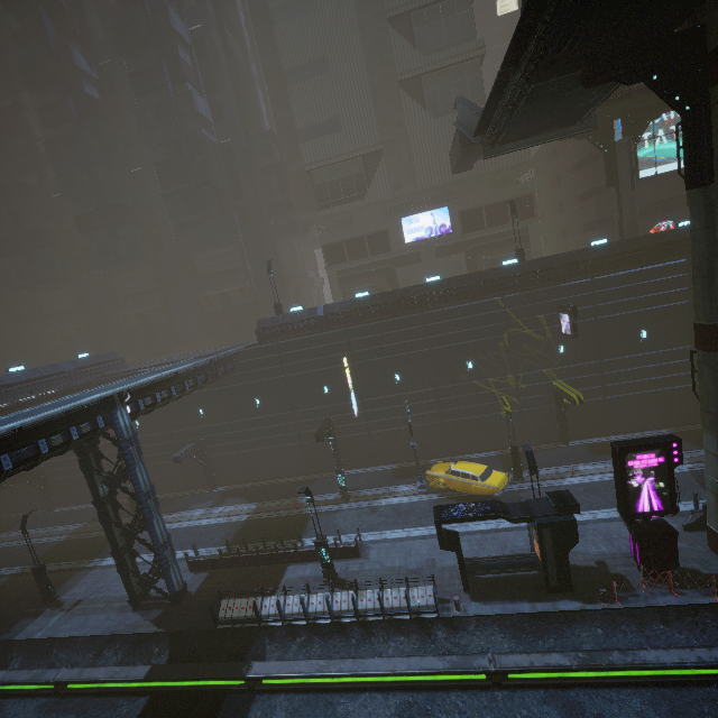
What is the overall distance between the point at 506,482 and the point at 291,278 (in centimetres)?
3533

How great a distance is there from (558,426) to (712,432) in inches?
521

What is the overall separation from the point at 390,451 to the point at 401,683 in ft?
55.4

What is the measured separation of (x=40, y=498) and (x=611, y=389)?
5336 centimetres

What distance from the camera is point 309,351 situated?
96.1 feet

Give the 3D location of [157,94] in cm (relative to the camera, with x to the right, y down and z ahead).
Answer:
(-2203, -2891, 3928)

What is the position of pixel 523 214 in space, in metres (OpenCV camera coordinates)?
(17.81, -15.62, 38.91)

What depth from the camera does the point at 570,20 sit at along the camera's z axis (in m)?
10.0

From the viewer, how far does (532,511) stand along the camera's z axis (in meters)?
15.5

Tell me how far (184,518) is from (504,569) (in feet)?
79.0

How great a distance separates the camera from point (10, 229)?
44.9 m

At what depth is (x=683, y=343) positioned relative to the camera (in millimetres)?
25422

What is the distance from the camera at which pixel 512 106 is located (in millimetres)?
14828

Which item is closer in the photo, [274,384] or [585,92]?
[585,92]

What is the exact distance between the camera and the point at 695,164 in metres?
12.5

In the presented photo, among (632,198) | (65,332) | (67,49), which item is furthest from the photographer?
(65,332)

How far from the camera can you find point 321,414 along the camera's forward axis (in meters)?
30.2

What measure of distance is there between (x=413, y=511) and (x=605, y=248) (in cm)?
2273

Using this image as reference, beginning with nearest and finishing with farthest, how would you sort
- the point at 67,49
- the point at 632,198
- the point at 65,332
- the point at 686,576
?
the point at 686,576 < the point at 632,198 < the point at 67,49 < the point at 65,332

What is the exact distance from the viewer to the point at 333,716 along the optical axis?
13.6 m

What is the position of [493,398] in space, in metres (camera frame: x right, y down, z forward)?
(10.40, 3.09, 27.86)

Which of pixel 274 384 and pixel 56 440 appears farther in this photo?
pixel 274 384

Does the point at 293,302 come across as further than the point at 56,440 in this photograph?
Yes
